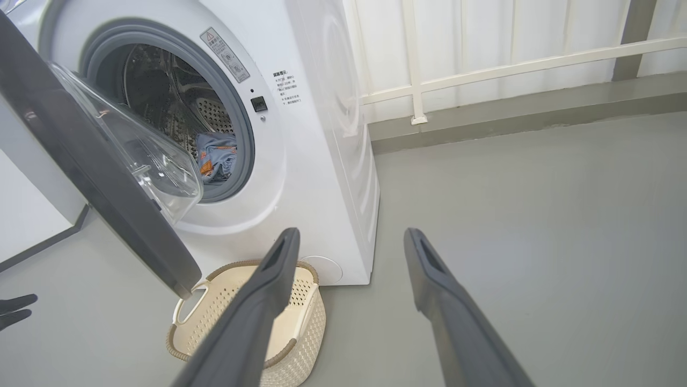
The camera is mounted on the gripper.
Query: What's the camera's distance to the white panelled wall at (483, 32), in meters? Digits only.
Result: 0.927
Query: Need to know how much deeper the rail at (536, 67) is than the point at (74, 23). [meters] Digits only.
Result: 0.581
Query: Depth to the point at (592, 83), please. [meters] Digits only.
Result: 0.997
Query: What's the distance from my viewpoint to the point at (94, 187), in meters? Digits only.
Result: 0.211
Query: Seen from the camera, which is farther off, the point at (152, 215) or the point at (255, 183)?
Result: point at (255, 183)
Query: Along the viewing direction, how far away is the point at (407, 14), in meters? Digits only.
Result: 0.894
